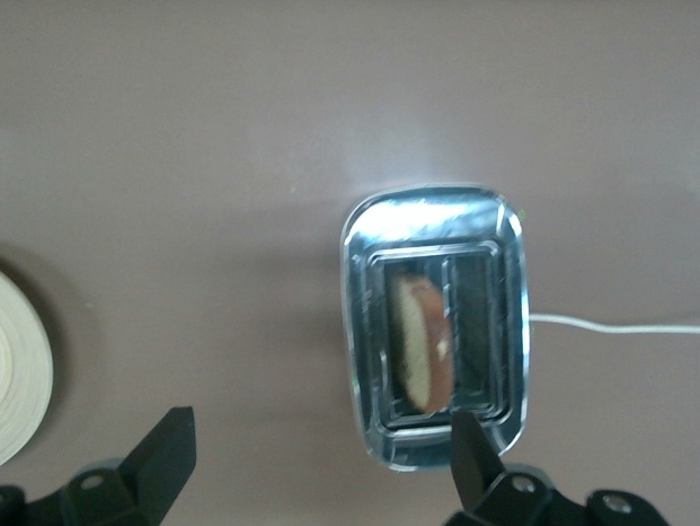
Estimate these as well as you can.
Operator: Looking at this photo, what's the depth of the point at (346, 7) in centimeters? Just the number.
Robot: 50.3
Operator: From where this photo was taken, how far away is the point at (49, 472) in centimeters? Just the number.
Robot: 58.0
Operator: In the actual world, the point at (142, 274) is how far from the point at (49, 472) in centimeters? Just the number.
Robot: 30.0
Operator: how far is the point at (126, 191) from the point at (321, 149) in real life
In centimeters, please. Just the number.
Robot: 24.1
